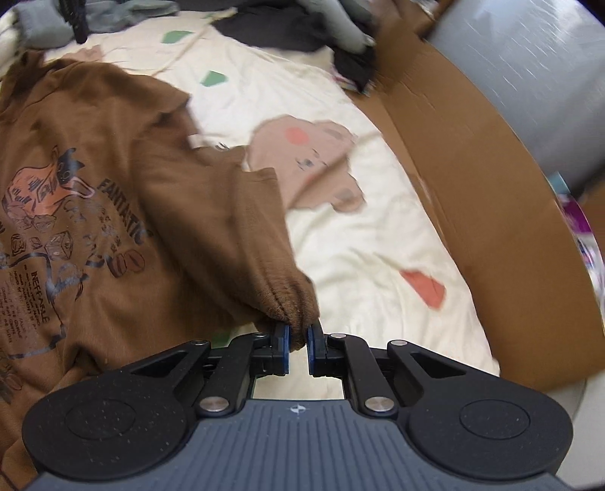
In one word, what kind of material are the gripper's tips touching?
Fabric
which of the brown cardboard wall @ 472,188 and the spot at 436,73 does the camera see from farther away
The spot at 436,73
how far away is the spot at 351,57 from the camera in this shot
About 0.585 metres
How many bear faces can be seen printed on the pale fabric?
There is one bear face clearly visible on the pale fabric.
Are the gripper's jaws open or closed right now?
Nearly closed
